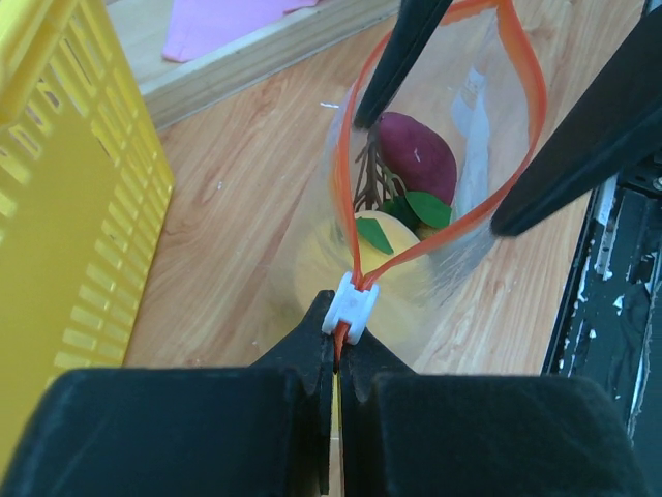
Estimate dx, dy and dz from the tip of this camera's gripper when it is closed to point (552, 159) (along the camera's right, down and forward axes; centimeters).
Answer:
(5.4, -4.1, -4.9)

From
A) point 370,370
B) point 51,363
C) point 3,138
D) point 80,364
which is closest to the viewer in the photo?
point 370,370

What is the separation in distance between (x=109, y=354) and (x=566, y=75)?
562 mm

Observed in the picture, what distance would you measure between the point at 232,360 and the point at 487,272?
24.7 centimetres

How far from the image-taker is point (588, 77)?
47.6 cm

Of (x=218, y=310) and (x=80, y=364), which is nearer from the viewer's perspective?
(x=80, y=364)

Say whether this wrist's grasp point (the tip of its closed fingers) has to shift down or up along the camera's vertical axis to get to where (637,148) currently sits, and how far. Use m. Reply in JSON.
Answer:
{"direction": "up", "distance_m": 0.040}

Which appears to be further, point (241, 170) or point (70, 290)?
point (241, 170)

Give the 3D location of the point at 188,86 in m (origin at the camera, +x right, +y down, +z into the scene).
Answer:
(-0.157, -0.175, 0.423)

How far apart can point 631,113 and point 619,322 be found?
0.353 m

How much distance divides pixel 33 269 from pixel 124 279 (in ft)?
0.357

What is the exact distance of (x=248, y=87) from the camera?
0.470 meters

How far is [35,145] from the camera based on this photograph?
0.671 feet

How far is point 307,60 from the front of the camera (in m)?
0.487

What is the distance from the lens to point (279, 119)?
17.80 inches

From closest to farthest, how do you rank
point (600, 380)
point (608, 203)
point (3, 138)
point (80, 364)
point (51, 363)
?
point (3, 138) < point (51, 363) < point (80, 364) < point (600, 380) < point (608, 203)

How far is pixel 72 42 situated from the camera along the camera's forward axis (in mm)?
223

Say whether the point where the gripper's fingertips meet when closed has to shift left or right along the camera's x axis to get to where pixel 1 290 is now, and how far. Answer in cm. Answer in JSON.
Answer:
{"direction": "left", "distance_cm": 16.2}

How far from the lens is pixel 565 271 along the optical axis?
0.381 metres

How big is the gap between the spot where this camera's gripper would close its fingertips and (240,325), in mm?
235

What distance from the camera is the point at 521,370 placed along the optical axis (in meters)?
0.347

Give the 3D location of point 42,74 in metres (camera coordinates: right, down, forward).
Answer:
(-0.149, -0.090, 0.202)

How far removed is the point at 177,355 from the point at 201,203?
15.2cm

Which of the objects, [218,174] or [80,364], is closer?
[80,364]

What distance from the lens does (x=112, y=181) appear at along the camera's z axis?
0.284m

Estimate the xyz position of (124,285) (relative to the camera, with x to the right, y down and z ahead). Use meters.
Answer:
(-0.171, 0.027, 0.323)

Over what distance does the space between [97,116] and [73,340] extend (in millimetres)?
146
